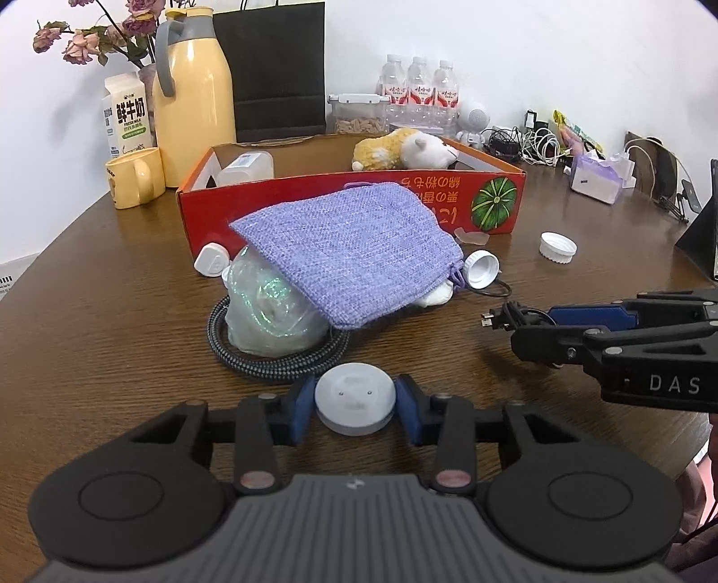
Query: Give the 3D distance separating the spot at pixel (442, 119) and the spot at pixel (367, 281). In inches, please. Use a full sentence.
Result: The spot at pixel (367, 281) lies at a distance from the spot at pixel (442, 119) of about 26.9 in.
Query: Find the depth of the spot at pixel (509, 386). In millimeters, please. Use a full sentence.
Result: The distance between the lens and the spot at pixel (509, 386) is 173 mm.
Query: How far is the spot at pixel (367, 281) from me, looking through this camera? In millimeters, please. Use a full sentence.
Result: The spot at pixel (367, 281) has a depth from the camera of 166 mm.
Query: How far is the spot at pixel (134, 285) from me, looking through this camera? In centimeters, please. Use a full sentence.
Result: Looking through the camera, the spot at pixel (134, 285) is about 24.9 cm away.
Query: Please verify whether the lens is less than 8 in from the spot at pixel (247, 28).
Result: No.
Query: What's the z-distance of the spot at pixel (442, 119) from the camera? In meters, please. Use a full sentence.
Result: From the viewpoint of this photo, the spot at pixel (442, 119) is 0.679 m away.
